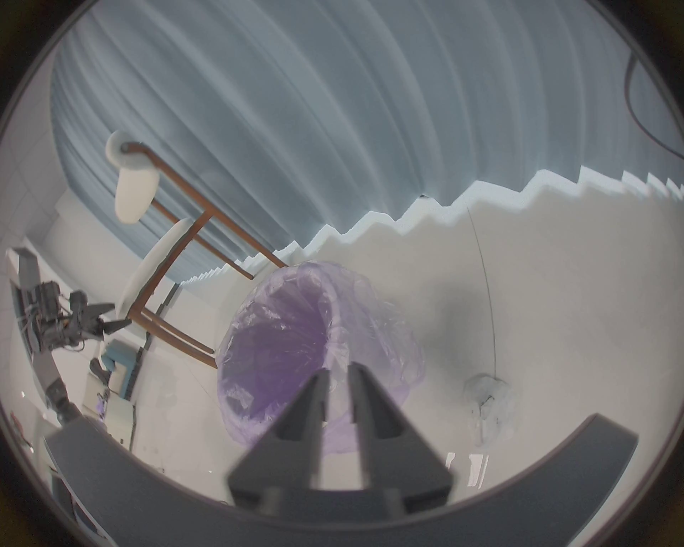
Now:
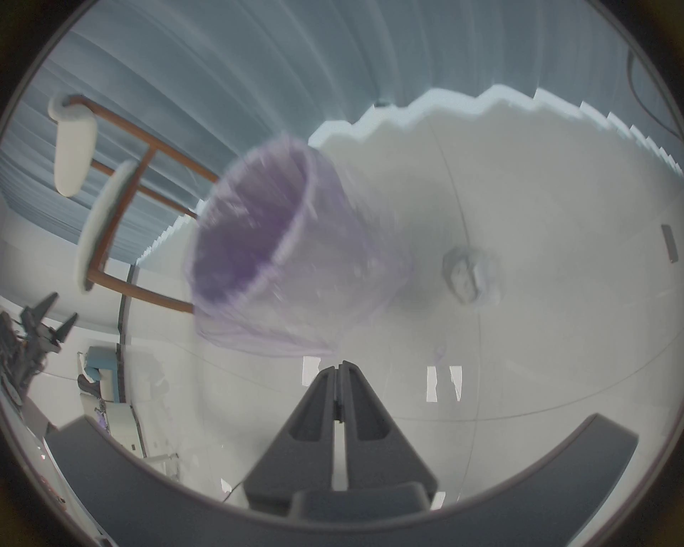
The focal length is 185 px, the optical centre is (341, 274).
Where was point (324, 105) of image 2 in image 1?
[369, 193]
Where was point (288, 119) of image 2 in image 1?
[334, 206]
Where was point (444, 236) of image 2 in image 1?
[468, 366]
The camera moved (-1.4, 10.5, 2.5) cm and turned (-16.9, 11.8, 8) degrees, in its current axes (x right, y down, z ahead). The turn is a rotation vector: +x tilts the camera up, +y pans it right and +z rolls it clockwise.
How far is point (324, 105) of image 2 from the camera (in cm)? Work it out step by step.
Match in image 1: (369, 193)
Lens distortion: too large to triangulate
Depth by eye ≈ 46.3 cm
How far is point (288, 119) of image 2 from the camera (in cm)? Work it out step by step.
Match in image 1: (334, 206)
Lens distortion: too large to triangulate
Depth by eye ≈ 45.3 cm
